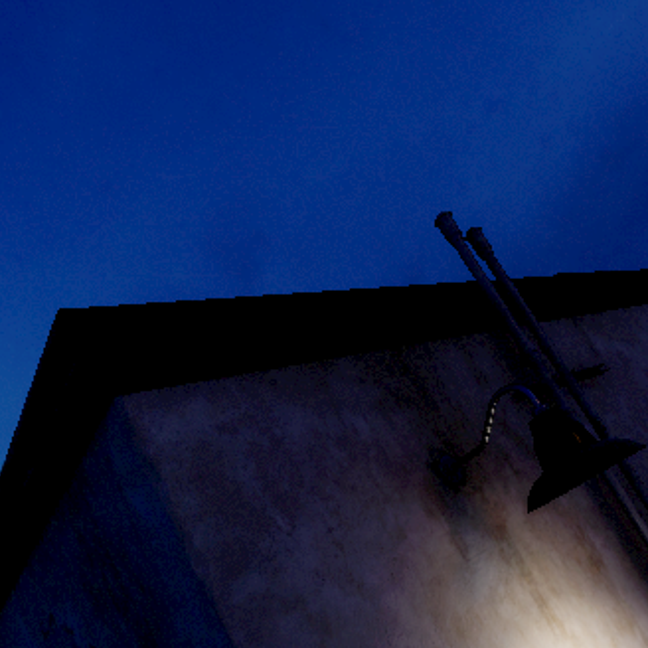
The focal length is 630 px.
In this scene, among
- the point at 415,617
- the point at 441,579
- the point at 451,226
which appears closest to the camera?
the point at 415,617

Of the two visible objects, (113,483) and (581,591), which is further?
(581,591)

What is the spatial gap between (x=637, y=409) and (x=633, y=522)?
1.07m

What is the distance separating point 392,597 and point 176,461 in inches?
32.4

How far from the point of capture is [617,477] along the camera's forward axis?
122 inches

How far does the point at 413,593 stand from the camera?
2012 mm

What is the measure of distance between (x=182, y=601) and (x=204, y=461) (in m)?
0.42

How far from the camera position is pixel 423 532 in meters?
2.20

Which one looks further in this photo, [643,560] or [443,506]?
[643,560]

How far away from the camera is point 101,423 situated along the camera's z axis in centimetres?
204

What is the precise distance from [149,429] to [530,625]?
1.55m

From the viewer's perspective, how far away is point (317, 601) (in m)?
1.82

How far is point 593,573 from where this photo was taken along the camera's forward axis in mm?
2540

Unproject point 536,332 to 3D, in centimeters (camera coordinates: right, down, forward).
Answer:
(114, 6, 333)

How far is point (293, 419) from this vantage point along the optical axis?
2231 mm

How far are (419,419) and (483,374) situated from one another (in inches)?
23.7

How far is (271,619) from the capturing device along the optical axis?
172 centimetres

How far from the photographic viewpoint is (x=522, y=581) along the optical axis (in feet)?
7.53

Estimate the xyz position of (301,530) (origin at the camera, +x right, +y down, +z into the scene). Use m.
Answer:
(-0.07, 0.67, 1.96)

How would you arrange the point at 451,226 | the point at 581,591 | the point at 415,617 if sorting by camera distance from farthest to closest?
the point at 451,226 → the point at 581,591 → the point at 415,617

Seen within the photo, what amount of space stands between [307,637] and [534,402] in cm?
111

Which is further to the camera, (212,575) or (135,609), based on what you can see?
(135,609)

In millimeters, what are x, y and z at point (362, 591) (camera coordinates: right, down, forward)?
(124, 867, 1920)
